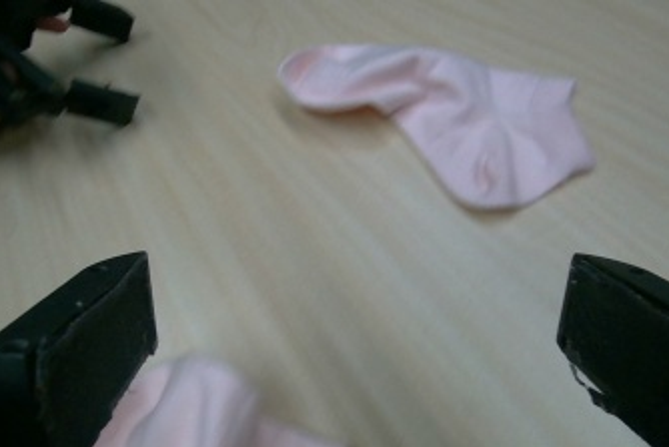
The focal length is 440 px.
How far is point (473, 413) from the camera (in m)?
0.174
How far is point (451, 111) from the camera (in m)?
0.246
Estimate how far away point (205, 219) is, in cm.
24.1
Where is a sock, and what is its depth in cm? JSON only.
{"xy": [485, 119], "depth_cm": 24.0}
